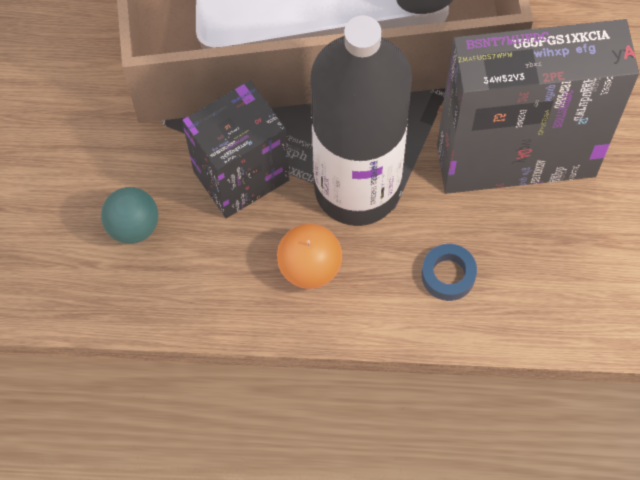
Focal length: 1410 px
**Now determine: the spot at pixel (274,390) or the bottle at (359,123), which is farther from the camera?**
spot at pixel (274,390)

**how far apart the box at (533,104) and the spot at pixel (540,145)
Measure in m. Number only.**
0.09

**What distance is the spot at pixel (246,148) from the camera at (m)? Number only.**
1.32

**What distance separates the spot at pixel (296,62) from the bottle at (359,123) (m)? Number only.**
0.21

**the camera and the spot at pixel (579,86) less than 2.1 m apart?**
yes

